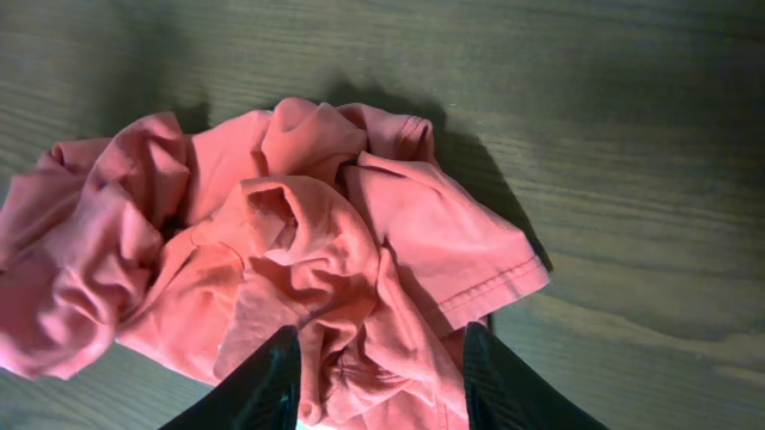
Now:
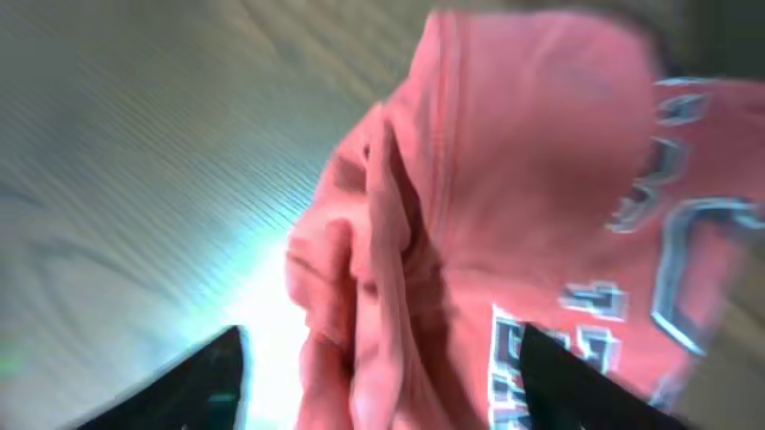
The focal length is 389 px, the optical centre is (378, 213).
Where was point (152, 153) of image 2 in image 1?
hidden
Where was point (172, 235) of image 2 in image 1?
[92, 374]
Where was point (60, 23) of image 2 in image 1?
out of view
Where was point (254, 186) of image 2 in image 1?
hidden
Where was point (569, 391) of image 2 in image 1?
on the gripper
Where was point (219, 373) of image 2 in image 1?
on the gripper
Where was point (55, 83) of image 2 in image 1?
out of view
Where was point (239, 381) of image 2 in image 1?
on the gripper
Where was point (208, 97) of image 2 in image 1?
hidden
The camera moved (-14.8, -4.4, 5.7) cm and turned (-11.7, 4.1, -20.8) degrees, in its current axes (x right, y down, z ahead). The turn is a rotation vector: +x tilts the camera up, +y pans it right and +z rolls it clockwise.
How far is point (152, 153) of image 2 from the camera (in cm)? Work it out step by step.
In image 1: hidden, so can't triangulate
Estimated depth: about 25.9 cm
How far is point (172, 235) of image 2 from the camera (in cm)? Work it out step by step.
In image 1: (92, 374)
Lens distortion: small
Corrected for the turn = (92, 374) rotated by (11.7, -4.1, 20.8) degrees = (32, 179)
Disparity in x = 32 - 172 = -140 px
Pixels from centre = 32 - 378 = -346 px
Depth = (focal length * move right - pixels from centre * move ahead) / disparity = (389 * (-14.8) - (-346) * 5.7) / (-140) = (-5757.2 - (-1972.2)) / (-140) = -3785 / (-140) = 27.0 cm
